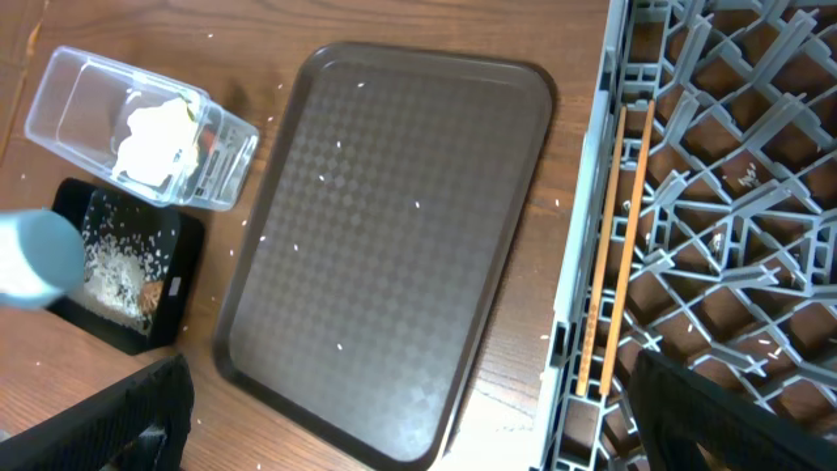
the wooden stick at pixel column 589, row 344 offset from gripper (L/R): right 0.137 metres
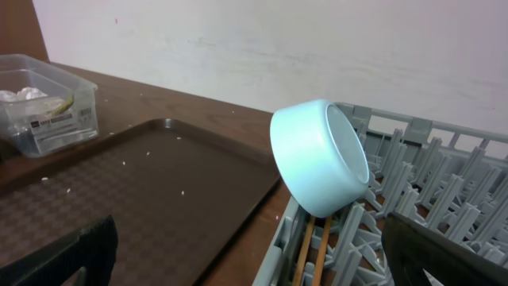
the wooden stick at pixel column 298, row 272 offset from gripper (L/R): right 0.045 metres
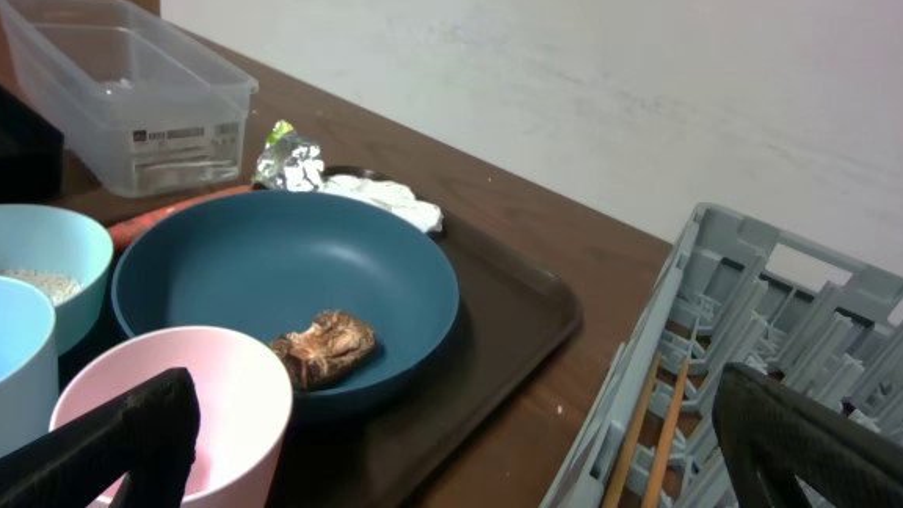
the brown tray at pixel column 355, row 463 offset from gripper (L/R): left 0.054 metres
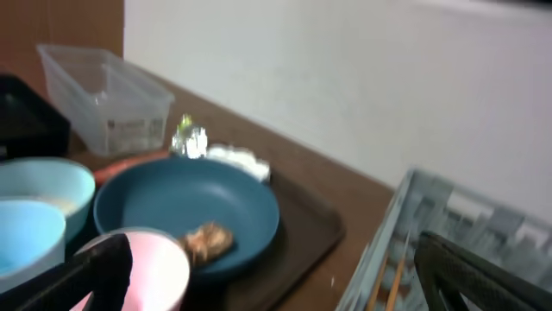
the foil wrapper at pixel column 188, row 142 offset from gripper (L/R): left 0.149 metres
